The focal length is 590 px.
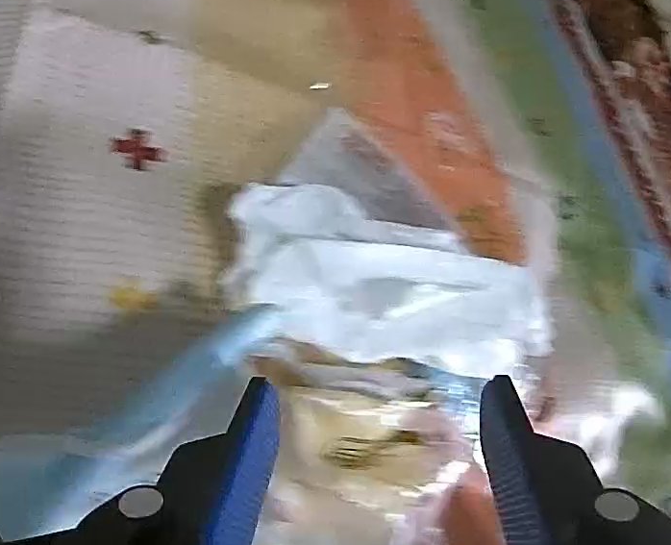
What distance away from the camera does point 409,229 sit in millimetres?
242

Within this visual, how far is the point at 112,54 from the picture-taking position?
224 millimetres

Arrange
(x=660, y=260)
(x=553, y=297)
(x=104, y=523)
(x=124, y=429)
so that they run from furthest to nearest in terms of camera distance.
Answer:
(x=660, y=260) → (x=553, y=297) → (x=124, y=429) → (x=104, y=523)

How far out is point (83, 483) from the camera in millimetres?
121

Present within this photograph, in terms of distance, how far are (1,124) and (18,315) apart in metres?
0.071

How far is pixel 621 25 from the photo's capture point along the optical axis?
840mm

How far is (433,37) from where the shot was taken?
427mm

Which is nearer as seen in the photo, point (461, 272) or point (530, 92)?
point (461, 272)

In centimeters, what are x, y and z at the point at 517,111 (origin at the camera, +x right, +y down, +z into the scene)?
(15.0, -13.4, 45.9)

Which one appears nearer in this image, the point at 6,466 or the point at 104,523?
the point at 104,523

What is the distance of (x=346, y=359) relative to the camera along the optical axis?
21.1 cm

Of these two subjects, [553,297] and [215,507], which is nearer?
[215,507]

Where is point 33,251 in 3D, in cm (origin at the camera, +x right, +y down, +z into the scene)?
(-9.8, -0.6, 17.4)

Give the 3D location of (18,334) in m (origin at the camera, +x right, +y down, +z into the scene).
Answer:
(-0.097, 0.019, 0.161)

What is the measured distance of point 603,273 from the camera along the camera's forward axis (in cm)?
42.1

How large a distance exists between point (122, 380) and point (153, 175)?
79 mm

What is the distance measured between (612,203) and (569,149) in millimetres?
67

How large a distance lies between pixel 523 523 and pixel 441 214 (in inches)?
8.58

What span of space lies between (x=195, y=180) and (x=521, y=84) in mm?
377

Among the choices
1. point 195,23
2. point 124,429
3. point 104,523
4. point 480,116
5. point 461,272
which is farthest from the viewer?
point 480,116

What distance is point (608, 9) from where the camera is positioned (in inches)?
32.79

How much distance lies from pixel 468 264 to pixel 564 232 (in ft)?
0.695

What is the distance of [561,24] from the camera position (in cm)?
68.8
